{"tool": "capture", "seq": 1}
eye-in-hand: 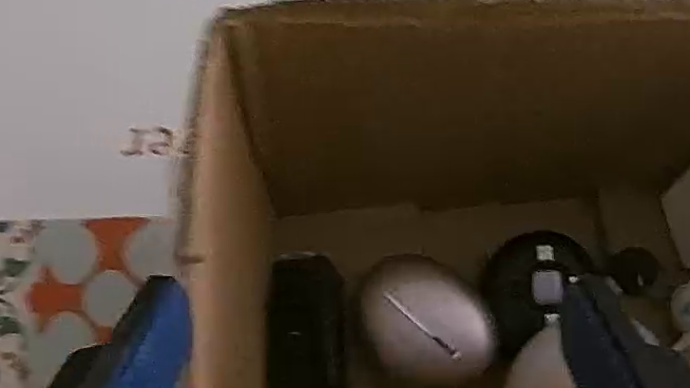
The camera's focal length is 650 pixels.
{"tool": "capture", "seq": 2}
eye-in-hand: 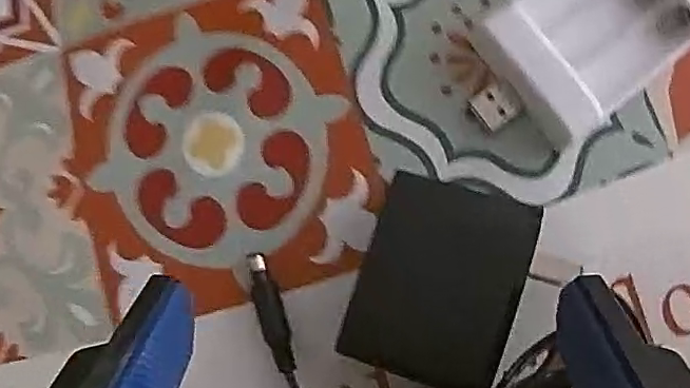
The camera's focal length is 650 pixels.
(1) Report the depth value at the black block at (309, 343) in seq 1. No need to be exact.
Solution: 25 centimeters
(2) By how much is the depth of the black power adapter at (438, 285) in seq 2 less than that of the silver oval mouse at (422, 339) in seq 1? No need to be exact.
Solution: 9 centimeters
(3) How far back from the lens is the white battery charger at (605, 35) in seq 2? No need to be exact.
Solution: 20 centimeters
